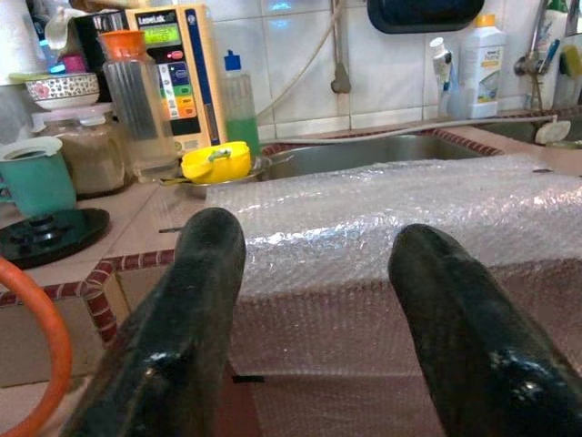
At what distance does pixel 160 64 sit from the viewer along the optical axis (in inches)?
26.63

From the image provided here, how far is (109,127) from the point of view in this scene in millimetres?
614

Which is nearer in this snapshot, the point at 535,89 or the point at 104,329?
the point at 104,329

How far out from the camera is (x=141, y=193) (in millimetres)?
626

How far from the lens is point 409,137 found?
86.2 centimetres

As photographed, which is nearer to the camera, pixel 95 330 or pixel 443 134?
pixel 95 330

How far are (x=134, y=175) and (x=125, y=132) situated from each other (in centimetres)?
8.1

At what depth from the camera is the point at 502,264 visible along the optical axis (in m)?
0.415

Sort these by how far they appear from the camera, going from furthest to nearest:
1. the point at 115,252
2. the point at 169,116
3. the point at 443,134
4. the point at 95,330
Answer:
the point at 443,134 → the point at 169,116 → the point at 115,252 → the point at 95,330

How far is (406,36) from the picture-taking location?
2.878 ft

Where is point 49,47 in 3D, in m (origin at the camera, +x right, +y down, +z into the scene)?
(-0.453, -0.314, 0.684)

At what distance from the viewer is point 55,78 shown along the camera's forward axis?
21.79 inches

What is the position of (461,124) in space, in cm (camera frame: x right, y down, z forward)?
(39.5, -21.1, 84.1)

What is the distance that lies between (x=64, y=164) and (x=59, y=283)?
26.2 centimetres

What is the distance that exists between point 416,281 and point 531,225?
405mm

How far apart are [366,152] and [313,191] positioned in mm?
424

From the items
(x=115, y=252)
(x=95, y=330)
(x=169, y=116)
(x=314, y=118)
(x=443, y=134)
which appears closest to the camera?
(x=95, y=330)

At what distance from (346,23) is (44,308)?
826 mm

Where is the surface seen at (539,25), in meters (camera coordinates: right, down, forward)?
(0.592, -0.452, 0.861)

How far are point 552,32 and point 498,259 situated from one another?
748 millimetres

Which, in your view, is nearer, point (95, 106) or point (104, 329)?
point (104, 329)

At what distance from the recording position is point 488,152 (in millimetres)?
663

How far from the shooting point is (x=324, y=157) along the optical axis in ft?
2.827
